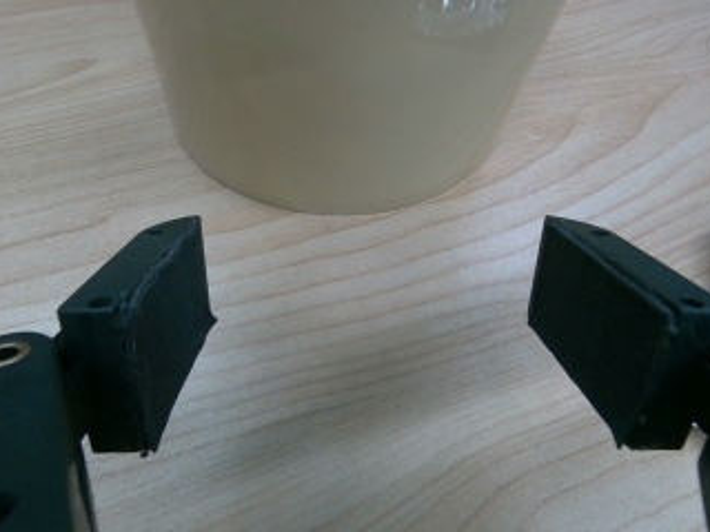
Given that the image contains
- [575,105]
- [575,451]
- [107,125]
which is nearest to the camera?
[575,451]

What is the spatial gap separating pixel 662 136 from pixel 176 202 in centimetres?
19.2

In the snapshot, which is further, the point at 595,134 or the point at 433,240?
the point at 595,134

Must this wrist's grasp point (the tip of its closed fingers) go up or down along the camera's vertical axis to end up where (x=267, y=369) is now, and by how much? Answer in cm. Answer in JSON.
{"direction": "down", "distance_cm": 3.3}

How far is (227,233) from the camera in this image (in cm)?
15.7

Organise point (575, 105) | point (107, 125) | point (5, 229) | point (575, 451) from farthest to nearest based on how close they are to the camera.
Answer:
point (575, 105)
point (107, 125)
point (5, 229)
point (575, 451)

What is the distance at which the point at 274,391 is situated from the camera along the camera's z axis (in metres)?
0.128

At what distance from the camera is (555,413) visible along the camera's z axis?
5.09 inches

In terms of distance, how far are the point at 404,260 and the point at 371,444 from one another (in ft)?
0.192

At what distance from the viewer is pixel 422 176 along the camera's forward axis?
15.9cm

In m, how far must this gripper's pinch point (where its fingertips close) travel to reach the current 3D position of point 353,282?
0.042

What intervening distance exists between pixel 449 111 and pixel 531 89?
91mm

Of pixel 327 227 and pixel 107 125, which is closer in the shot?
pixel 327 227

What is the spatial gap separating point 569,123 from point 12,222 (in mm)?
210

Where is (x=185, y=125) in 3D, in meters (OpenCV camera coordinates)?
(-0.057, -0.047, 0.160)

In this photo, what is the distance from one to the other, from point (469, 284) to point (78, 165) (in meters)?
0.143

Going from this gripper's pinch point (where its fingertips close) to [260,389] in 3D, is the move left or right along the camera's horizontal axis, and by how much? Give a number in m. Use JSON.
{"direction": "left", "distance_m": 0.027}

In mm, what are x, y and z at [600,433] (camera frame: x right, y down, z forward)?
(64, 44, 127)

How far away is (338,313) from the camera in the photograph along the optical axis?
0.142m

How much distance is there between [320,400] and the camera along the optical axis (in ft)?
0.417

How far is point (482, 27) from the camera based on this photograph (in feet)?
0.402

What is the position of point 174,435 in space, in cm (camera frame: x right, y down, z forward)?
(-4.6, 4.3, 12.0)

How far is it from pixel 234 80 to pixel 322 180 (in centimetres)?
3.9

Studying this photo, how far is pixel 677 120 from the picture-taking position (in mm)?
205

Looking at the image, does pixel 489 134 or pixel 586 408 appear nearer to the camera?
pixel 586 408

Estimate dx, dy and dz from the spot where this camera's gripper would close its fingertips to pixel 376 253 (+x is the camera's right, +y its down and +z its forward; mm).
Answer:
(5, 1, 48)

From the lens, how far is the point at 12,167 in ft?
0.550
